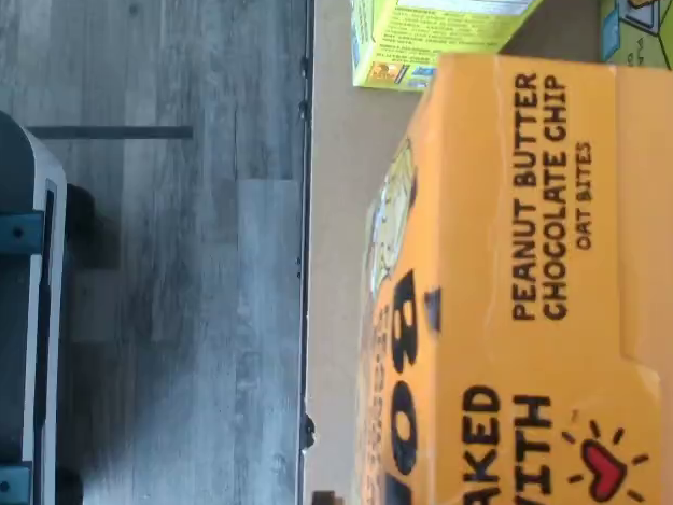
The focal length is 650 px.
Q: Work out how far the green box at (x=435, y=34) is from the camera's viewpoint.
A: 227 mm
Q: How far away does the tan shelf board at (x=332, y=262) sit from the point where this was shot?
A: 268 mm
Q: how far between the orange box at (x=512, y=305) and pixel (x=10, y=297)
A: 645 mm
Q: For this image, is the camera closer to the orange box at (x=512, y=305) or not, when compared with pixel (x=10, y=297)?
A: yes
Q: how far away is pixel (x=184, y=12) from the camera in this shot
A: 1060 mm
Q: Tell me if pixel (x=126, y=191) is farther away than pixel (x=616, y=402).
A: yes
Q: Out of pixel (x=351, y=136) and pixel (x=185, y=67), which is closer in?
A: pixel (x=351, y=136)
